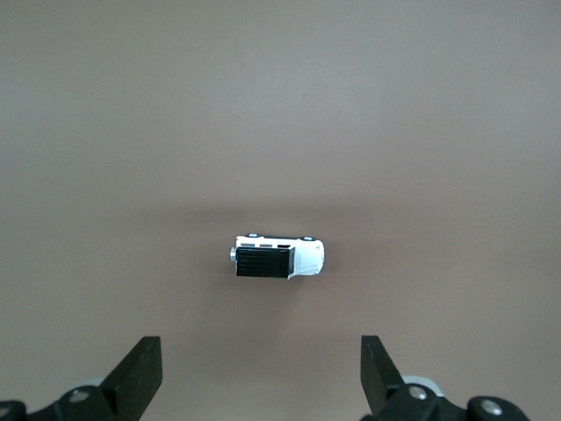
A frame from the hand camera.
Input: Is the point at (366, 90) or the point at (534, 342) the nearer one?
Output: point at (366, 90)
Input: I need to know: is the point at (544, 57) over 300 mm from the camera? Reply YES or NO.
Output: YES.
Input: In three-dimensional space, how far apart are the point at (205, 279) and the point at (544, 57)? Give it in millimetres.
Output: 567
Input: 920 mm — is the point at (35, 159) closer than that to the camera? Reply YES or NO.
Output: YES.
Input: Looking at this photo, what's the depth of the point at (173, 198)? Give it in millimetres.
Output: 490
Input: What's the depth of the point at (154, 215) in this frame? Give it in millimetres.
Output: 494
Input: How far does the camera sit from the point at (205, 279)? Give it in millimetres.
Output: 513
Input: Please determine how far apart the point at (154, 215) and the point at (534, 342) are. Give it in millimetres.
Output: 620
